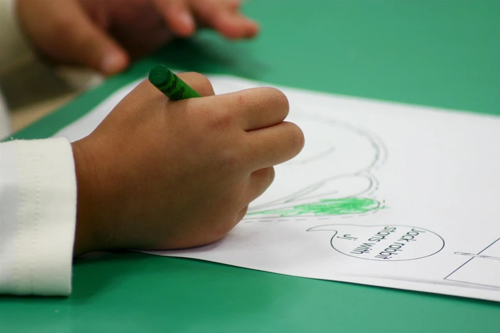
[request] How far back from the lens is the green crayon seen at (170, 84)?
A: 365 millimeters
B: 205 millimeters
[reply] A
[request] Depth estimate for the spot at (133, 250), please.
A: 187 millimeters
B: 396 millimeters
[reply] B
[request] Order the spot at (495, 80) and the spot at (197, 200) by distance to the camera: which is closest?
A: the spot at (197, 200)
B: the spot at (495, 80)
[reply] A
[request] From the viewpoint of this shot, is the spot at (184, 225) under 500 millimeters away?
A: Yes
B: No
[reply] A
